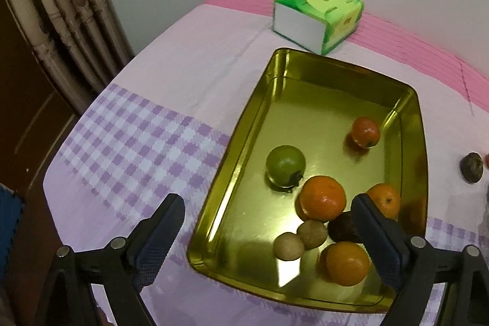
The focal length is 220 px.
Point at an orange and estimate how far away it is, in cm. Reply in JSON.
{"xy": [322, 197], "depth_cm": 16.8}
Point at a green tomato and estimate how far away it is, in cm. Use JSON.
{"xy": [286, 161], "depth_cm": 18.3}
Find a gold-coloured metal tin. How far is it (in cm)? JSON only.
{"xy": [306, 101], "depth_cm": 26.0}
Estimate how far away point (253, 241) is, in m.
0.178
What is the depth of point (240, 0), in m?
0.406
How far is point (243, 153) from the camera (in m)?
0.217
